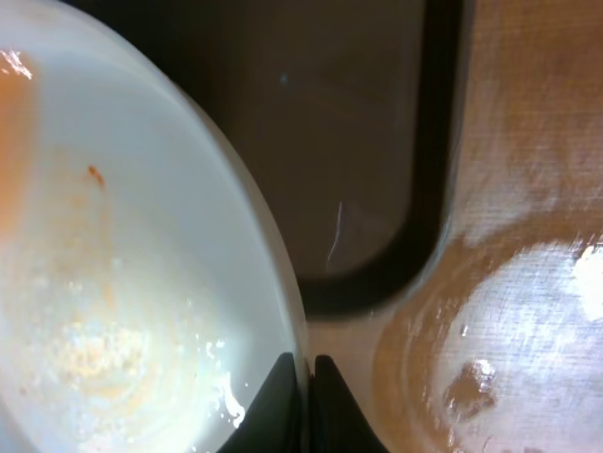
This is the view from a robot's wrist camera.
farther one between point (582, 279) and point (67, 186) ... Point (582, 279)
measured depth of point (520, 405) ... 18.1 centimetres
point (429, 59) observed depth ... 14.6 centimetres
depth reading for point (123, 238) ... 12.6 centimetres
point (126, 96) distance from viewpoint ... 11.6 centimetres
